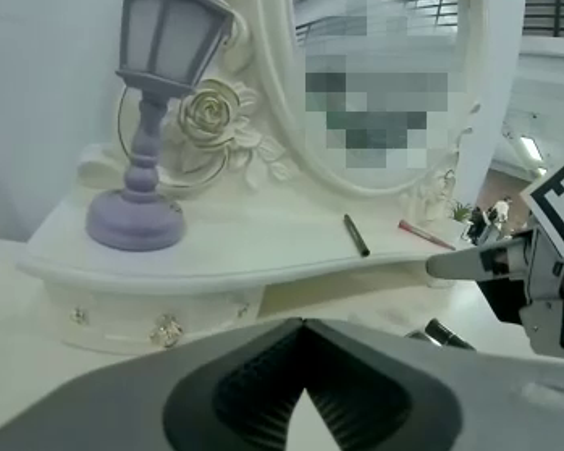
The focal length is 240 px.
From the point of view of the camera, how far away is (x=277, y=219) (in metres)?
0.307

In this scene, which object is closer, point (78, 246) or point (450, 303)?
point (78, 246)

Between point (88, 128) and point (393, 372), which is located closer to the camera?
point (393, 372)

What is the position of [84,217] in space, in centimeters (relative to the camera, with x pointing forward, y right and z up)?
(16.4, -15.4, 0.3)

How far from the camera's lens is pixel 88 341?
5.99 inches

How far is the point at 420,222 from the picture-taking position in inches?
19.98

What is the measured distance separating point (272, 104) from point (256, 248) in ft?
0.513

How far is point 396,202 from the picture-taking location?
43.9 cm

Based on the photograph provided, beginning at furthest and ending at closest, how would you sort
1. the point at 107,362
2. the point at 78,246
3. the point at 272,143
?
the point at 272,143
the point at 107,362
the point at 78,246

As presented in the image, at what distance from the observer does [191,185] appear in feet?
0.831

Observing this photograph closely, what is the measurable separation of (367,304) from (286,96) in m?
0.300

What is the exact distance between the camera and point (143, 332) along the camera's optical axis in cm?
16.3

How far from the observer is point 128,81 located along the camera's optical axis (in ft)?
0.405

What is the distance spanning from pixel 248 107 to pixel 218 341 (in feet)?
0.750

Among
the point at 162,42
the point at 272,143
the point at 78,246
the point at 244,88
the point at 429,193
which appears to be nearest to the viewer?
the point at 162,42

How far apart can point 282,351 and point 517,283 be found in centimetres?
22.0

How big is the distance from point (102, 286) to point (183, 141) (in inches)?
5.97

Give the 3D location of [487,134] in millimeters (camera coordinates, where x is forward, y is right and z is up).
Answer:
(545, 601, 252)

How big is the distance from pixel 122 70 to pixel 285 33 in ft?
0.556

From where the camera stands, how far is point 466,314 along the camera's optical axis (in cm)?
36.8

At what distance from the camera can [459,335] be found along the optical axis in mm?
308

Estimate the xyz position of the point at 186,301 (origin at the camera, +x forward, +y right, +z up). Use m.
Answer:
(0.170, -0.069, -0.056)

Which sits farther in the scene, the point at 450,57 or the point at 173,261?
the point at 450,57
